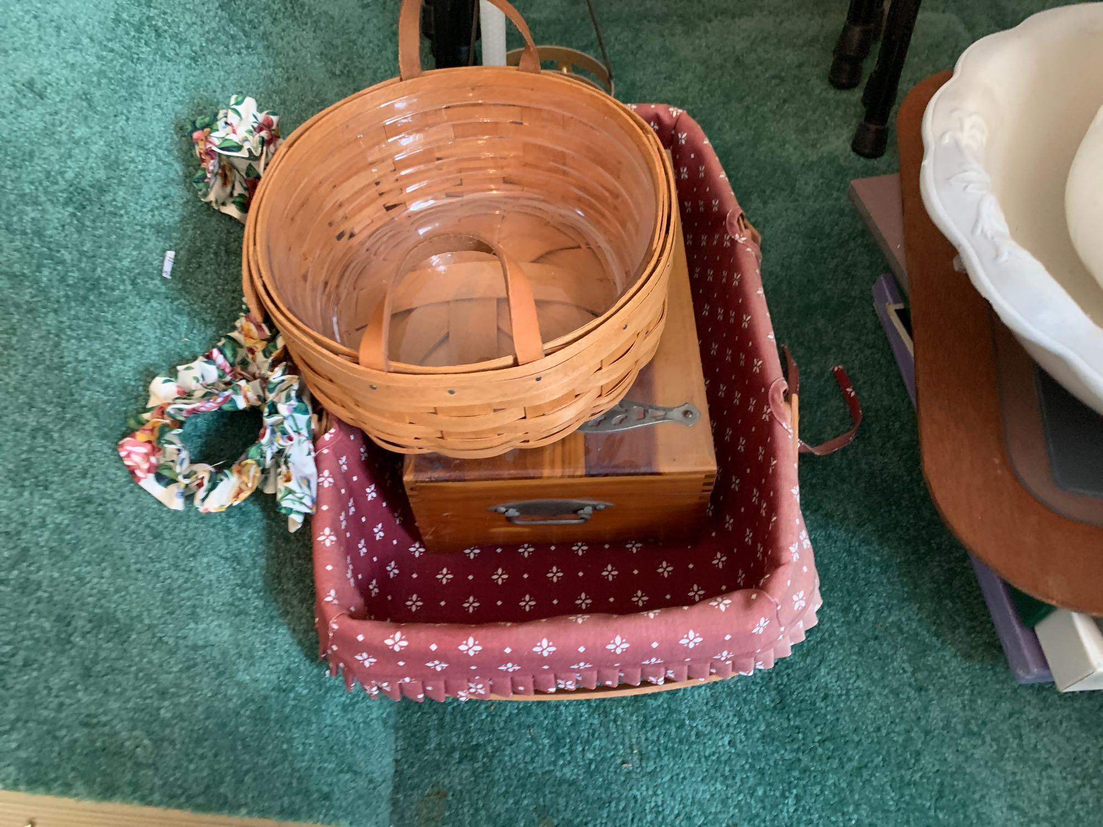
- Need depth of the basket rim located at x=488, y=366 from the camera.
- Roughly 49.9 centimeters
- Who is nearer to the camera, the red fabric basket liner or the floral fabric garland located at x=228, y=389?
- The floral fabric garland
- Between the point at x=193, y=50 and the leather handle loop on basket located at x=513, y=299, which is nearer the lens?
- The leather handle loop on basket located at x=513, y=299
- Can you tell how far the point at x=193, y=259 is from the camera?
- Roughly 57.4 centimeters
